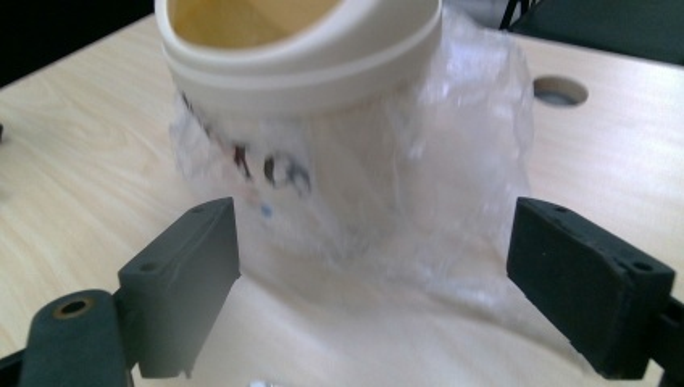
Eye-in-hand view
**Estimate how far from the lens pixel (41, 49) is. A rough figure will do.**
Roughly 23 in.

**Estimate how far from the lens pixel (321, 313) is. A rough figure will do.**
Roughly 8 in.

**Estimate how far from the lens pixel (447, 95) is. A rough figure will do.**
Roughly 6 in.

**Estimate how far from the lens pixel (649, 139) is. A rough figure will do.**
Roughly 11 in.

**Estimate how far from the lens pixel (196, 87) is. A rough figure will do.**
Roughly 5 in.

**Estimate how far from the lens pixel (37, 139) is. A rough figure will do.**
Roughly 14 in.

